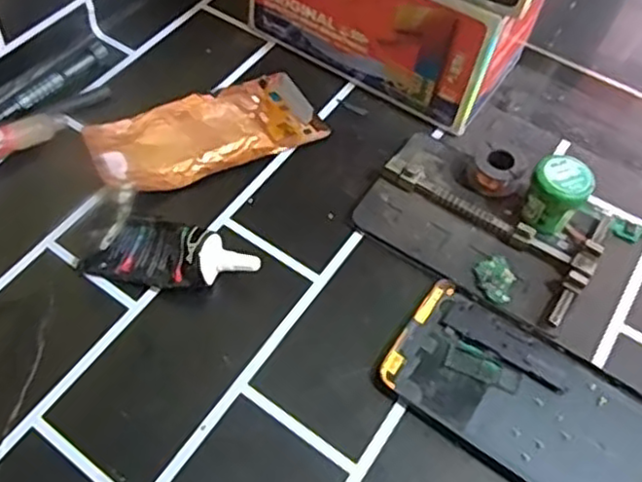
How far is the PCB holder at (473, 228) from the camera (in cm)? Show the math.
Edge pixels: (385, 163), (588, 282)
True size ≈ 13.8 cm
Size in the image = √((588 - 385)² + (282 - 163)²) = 235 px
Focal length ≈ 680 px
Distance from the camera = focal length · true size / size in the image = 680 · 13.8 / 235 = 39.9 cm
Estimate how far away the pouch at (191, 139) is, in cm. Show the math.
Edge pixels: (94, 168), (309, 103)
True size ≈ 14.8 cm
Size in the image = √((309 - 94)² + (168 - 103)²) = 225 px
Distance from the camera = focal length · true size / size in the image = 680 · 14.8 / 225 = 44.7 cm
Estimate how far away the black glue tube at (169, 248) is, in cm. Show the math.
Edge pixels: (77, 267), (261, 260)
True size ≈ 10.3 cm
Size in the image = √((261 - 77)² + (267 - 260)²) = 184 px
Distance from the camera = focal length · true size / size in the image = 680 · 10.3 / 184 = 38.1 cm
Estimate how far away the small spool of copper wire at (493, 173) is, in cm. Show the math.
Edge pixels: (467, 170), (526, 170)
True size ≈ 3.6 cm
Size in the image = 526 - 467 = 59 px
Distance from the camera = focal length · true size / size in the image = 680 · 3.6 / 59 = 41.5 cm
